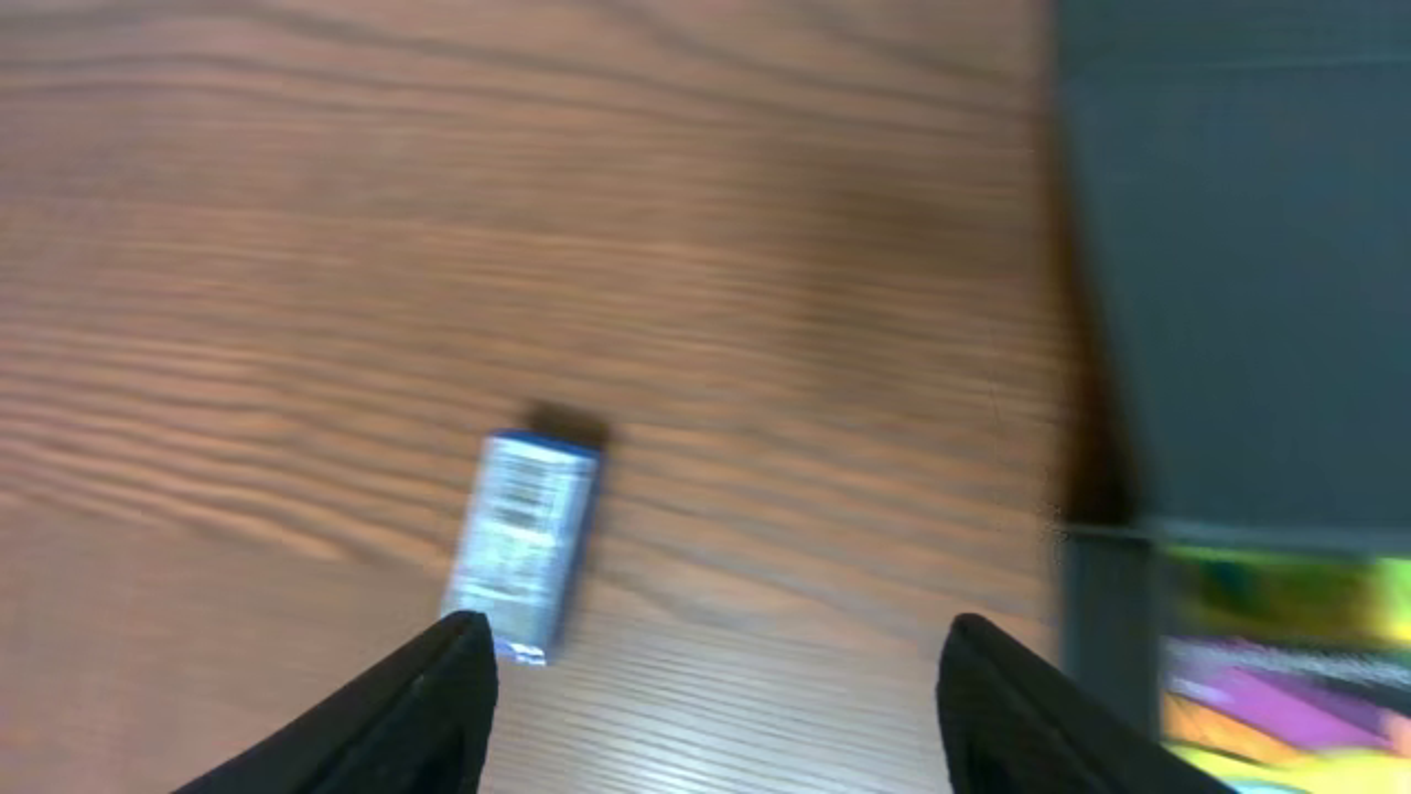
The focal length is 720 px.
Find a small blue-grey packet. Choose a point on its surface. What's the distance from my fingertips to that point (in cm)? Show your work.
Where the fingertips would meet: pixel (704, 651), depth ≈ 9.5 cm
Small blue-grey packet: pixel (523, 548), depth ≈ 25.0 cm
Ahead = object depth − fingertip depth = 25.0 − 9.5 = 15.5 cm
Right of the fingertips ≈ -6.5 cm
Down from the fingertips ≈ 1.9 cm
Total distance = √(ahead² + right² + down²) = √(15.5² + (-6.5)² + 1.9²) = 16.9 cm
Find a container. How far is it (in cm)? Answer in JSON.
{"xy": [1235, 267], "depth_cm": 20.3}
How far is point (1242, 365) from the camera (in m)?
0.19
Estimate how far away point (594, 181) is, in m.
0.29
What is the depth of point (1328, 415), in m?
0.18
